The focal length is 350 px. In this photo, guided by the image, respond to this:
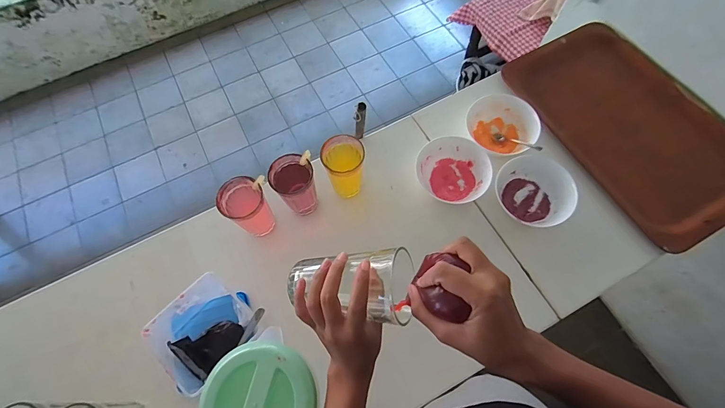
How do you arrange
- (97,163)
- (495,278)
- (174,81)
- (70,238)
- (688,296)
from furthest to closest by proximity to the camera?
(174,81), (97,163), (70,238), (688,296), (495,278)

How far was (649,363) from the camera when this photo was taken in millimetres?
1289

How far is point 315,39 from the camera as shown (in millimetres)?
2119

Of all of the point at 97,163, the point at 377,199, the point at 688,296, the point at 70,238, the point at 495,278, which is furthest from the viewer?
the point at 97,163

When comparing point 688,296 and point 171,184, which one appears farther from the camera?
point 171,184

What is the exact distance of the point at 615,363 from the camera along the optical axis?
127.8 cm

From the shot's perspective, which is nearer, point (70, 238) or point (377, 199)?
point (377, 199)

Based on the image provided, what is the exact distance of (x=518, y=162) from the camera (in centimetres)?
73.7

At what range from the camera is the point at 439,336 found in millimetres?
318

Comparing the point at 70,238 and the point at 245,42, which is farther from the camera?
the point at 245,42

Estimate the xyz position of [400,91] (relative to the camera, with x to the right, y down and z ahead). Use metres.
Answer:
(0.207, -0.612, 1.918)

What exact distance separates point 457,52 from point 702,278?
5.169 feet

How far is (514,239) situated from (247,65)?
188.7cm

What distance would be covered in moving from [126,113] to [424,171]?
1919mm

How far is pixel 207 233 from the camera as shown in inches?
28.23

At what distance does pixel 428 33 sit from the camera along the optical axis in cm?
211.7

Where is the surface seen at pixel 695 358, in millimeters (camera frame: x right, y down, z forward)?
(1028, 475, 1090)

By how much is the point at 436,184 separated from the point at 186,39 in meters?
2.120

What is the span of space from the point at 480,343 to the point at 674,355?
4.349 ft

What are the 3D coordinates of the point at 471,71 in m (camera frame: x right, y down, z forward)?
(0.494, -0.601, 1.607)

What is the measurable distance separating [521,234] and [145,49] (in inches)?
94.83

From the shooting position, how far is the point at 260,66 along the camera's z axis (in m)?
2.036

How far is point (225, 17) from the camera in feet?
7.445
